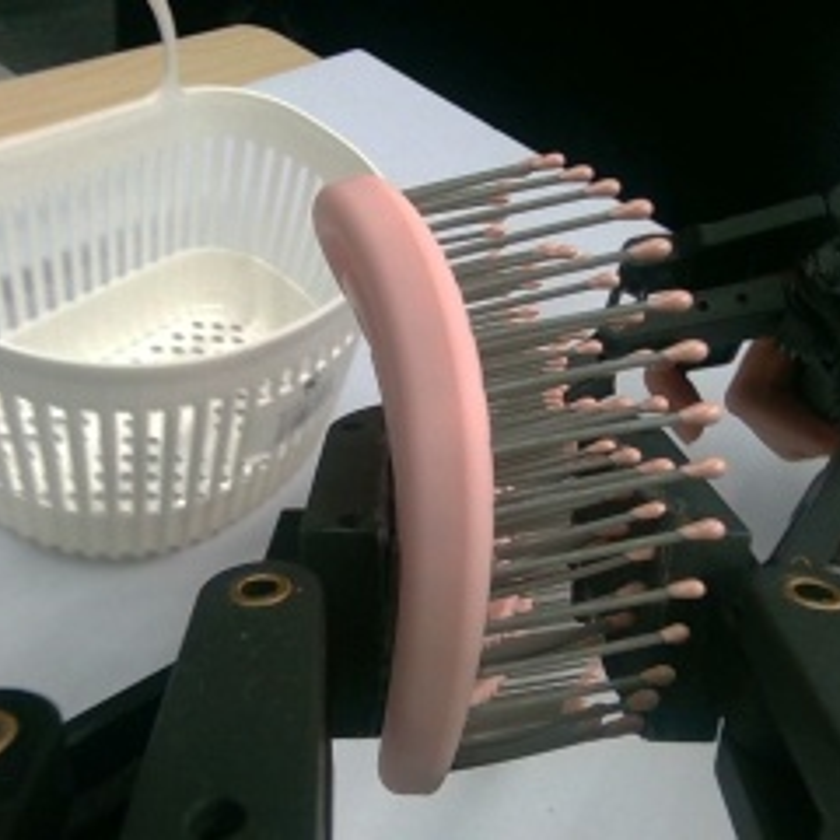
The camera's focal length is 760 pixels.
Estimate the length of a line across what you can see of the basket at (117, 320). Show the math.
True size ≈ 16.4 cm
Edges: (2, 524), (184, 88)
Size in the image = √((184 - 2)² + (524 - 88)²) = 472 px
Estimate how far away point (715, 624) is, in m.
0.082
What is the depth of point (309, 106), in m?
0.503
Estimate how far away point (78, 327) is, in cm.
29.2
